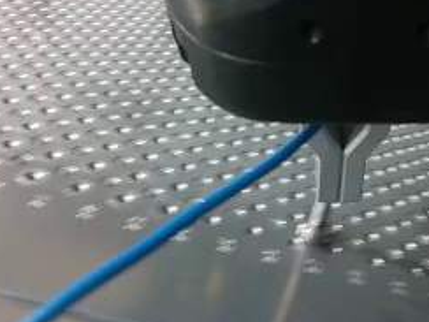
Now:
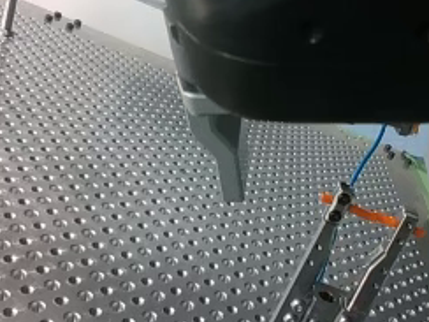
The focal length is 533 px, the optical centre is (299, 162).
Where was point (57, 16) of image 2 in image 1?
out of view
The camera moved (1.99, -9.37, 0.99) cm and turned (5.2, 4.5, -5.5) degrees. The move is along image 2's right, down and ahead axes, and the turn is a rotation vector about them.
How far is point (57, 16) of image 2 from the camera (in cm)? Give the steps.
In image 1: out of view, so can't triangulate
Depth by eye ≈ 76.7 cm
